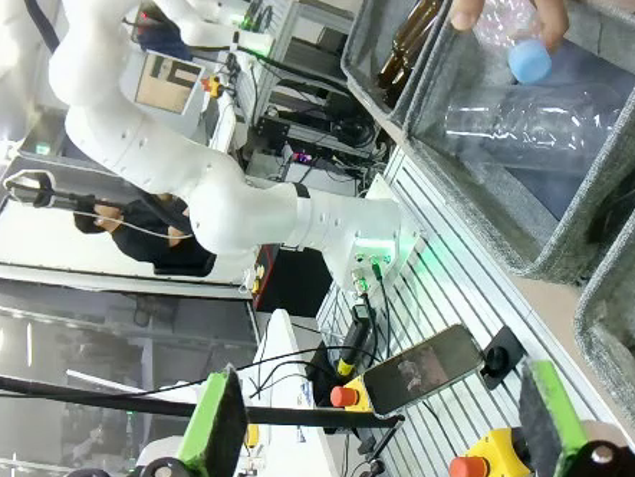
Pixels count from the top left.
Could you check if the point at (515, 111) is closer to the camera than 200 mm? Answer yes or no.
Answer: No
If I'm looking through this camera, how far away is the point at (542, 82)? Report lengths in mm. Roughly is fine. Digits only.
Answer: 506
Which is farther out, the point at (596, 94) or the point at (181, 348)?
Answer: point at (181, 348)
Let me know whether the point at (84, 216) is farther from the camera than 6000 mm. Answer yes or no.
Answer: No
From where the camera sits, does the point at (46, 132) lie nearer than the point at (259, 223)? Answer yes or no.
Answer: No
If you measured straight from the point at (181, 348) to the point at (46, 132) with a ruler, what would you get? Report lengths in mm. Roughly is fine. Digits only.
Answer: 2863
